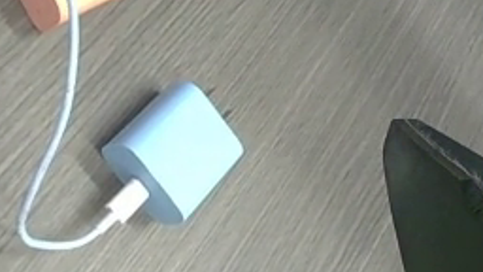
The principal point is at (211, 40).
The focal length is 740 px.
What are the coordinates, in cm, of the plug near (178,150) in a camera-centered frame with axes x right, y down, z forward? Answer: (-1.3, 4.4, 29.6)
